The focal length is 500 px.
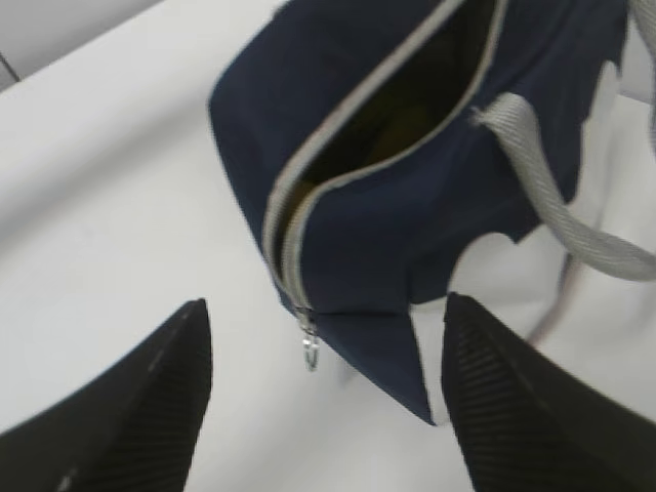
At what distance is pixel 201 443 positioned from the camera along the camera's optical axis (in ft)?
1.106

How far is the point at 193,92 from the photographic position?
60.5 cm

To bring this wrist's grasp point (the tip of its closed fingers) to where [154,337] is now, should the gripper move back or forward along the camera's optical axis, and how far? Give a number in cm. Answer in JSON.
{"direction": "back", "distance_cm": 2.4}

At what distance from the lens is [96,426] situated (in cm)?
7.0

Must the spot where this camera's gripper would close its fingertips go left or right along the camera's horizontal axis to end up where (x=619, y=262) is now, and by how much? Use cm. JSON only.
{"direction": "right", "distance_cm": 12.6}

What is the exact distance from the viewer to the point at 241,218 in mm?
460

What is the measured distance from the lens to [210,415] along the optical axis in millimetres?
348

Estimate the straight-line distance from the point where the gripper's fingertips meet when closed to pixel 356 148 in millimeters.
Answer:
94

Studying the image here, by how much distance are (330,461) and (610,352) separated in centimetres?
19.1

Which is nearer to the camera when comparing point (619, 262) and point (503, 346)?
point (503, 346)

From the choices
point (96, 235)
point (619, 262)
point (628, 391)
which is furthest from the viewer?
point (96, 235)

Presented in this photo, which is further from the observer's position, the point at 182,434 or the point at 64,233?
the point at 64,233

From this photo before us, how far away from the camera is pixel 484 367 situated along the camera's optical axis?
3.67 inches

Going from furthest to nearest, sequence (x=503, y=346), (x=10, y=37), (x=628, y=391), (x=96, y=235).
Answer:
(x=10, y=37)
(x=96, y=235)
(x=628, y=391)
(x=503, y=346)

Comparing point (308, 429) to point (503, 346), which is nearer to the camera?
point (503, 346)

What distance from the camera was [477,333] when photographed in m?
0.098

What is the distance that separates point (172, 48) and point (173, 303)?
0.415m

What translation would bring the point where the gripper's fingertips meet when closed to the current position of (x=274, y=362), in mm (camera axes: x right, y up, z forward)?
(-40, -72, 243)

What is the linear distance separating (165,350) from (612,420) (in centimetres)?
7.2

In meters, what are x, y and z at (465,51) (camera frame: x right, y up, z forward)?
(0.053, 0.068, 0.197)

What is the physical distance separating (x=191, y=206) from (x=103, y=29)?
435 mm

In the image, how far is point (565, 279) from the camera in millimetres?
362

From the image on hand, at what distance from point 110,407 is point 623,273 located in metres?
0.218

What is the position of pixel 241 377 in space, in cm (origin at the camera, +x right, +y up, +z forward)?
(-6.4, -10.8, 36.1)

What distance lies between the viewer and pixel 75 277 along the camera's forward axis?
45.0cm

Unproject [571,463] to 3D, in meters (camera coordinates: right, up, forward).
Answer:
(0.030, -0.029, 0.063)

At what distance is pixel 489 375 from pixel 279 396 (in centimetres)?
27.9
